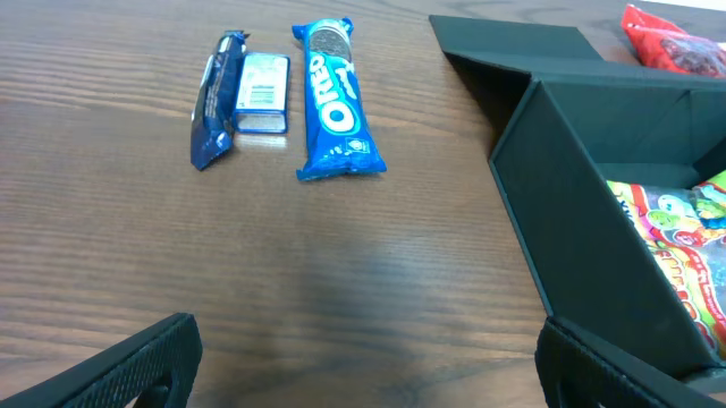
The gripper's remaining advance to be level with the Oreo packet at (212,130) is 172 millimeters.
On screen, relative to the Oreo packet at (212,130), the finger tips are lower.
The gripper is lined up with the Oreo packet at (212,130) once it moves 102 millimeters to the left and 8 millimeters up.
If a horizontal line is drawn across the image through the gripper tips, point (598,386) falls below it.
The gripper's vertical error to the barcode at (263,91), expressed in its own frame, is 26 millimeters up.
